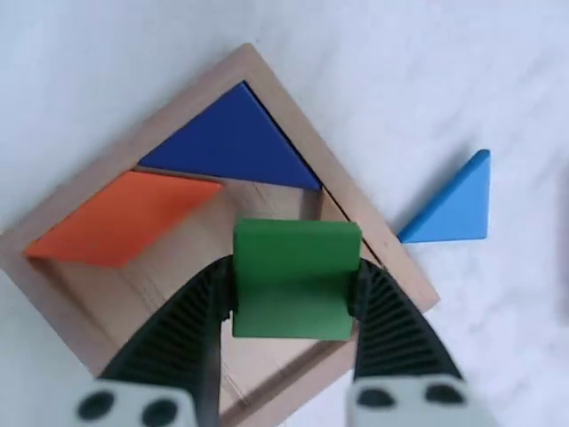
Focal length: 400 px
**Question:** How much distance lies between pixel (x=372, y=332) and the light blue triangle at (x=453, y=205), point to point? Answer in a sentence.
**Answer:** The direct distance between pixel (x=372, y=332) and the light blue triangle at (x=453, y=205) works out to 84 millimetres.

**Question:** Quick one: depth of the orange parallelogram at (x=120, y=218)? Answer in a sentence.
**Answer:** In this image, the depth of the orange parallelogram at (x=120, y=218) is roughly 147 millimetres.

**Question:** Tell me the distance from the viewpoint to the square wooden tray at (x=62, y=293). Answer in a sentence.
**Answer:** In camera coordinates, the square wooden tray at (x=62, y=293) has a depth of 149 millimetres.

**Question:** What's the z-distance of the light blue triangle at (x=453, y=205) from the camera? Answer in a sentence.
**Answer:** The estimated depth of the light blue triangle at (x=453, y=205) from the camera is 157 millimetres.

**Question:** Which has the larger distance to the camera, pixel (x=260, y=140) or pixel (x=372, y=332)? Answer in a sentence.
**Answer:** Of pixel (x=260, y=140) and pixel (x=372, y=332), the one farther from the camera is pixel (x=260, y=140).

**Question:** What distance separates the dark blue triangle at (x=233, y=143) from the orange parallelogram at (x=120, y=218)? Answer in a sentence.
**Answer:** The real-world distance between the dark blue triangle at (x=233, y=143) and the orange parallelogram at (x=120, y=218) is approximately 49 millimetres.

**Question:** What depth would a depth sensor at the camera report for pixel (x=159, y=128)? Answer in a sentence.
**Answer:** From the lens, pixel (x=159, y=128) is about 146 millimetres away.

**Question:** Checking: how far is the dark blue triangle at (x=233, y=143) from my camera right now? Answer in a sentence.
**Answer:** From the viewpoint of this photo, the dark blue triangle at (x=233, y=143) is 147 millimetres away.

